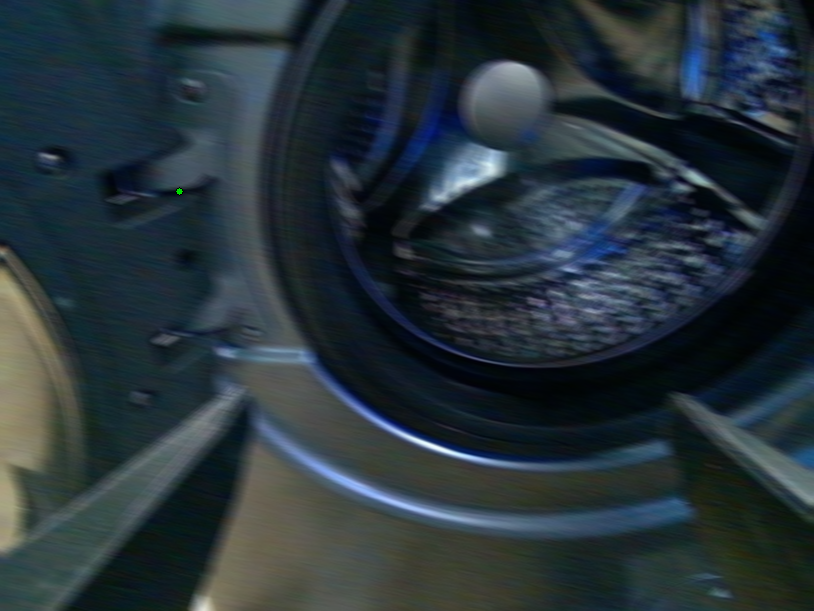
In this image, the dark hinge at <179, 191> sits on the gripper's left.
